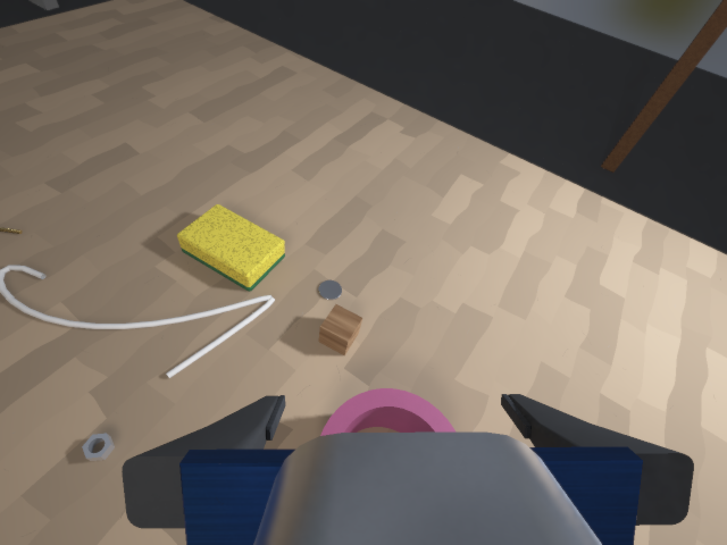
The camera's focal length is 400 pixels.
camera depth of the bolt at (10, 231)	387 mm.
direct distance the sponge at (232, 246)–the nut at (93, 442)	188 mm.
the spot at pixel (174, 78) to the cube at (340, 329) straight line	497 mm.
